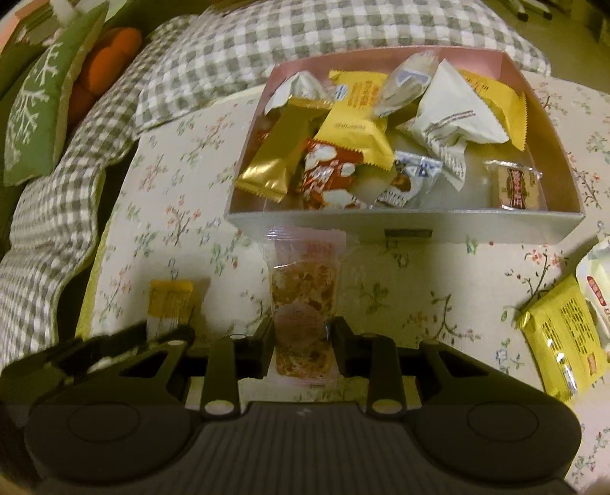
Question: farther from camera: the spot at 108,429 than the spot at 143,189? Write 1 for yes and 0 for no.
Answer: 0

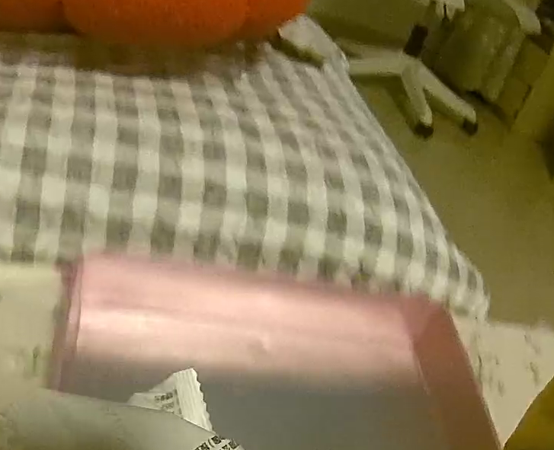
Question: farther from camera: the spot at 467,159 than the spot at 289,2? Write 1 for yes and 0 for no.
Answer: 1

